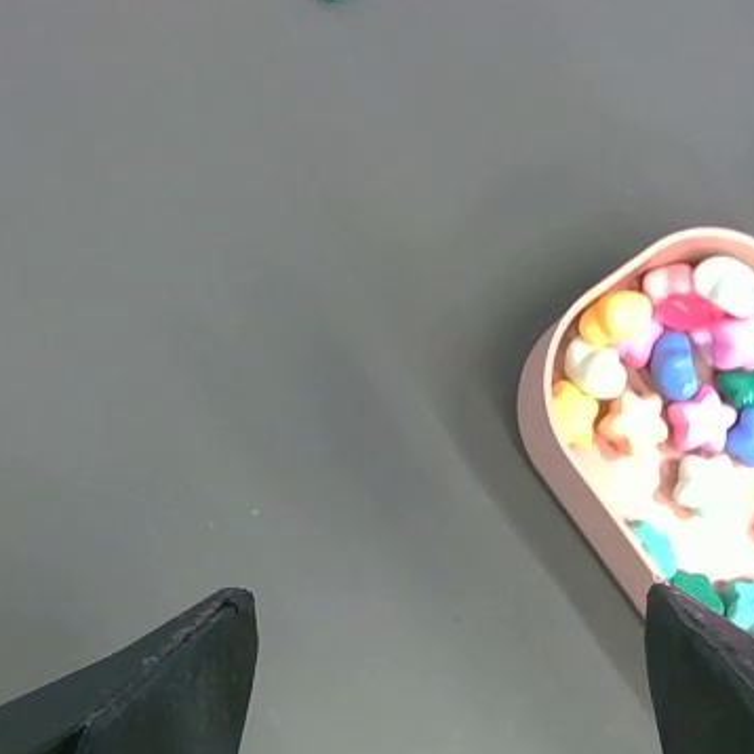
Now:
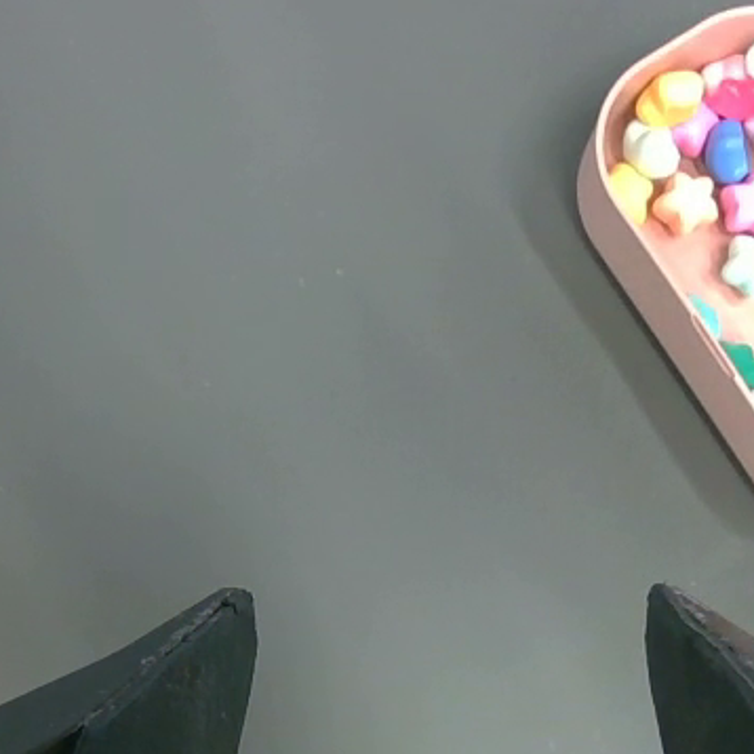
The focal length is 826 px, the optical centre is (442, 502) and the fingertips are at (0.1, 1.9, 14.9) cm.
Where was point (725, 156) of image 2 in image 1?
[674, 374]
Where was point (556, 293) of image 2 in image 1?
[498, 520]
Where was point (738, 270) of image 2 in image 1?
[691, 495]
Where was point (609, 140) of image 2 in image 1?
[555, 361]
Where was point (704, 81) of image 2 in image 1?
[651, 298]
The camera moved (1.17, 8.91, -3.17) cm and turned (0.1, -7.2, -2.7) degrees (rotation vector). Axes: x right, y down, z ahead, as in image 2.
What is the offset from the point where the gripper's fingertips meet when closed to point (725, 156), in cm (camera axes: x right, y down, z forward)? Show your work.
Same point in image 1: (674, 374)
Lens distortion: small
Corrected for the turn = (674, 374) rotated by (-0.1, 7.2, 2.7) degrees = (797, 384)
Parallax in y = 384 - 156 = 228 px
Pixels from centre = 384 - 502 = -118 px
Depth = (focal length * move down - pixels from centre * move ahead) / parallax = (826 * 8.91 - (-118) * (-3.17)) / 228 = (7359.66 - 374.06) / 228 = 6985.6 / 228 = 30.6 cm
Right of the camera ~ 10.6 cm
Down from the camera ~ -13.0 cm
From the fingertips = (right, down, depth) - fingertips = (10.6, -13.0, 30.6) - (0.1, 1.9, 14.9) = (10.5, -14.9, 15.7) cm
Between the fingers? no
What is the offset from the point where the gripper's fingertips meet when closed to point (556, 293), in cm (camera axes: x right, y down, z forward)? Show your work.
Same point in image 1: (498, 520)
Lens distortion: small
Corrected for the turn = (498, 520) rotated by (-0.1, 7.2, 2.7) degrees = (603, 527)
Parallax in y = 527 - 293 = 234 px
Pixels from centre = 527 - 502 = 25 px
Depth = (focal length * move down - pixels from centre * move ahead) / parallax = (826 * 8.91 - 25 * (-3.17)) / 234 = (7359.66 - (-79.25)) / 234 = 7438.91 / 234 = 31.8 cm
Right of the camera = (x - centre x) * depth / focal length = (556 - 442) * 31.8 / 826 = 4.4 cm
Down from the camera = (y - centre y) * depth / focal length = (293 - 502) * 31.8 / 826 = -8.0 cm
From the fingertips = (right, down, depth) - fingertips = (4.4, -8.0, 31.8) - (0.1, 1.9, 14.9) = (4.3, -9.9, 16.9) cm
Between the fingers? no
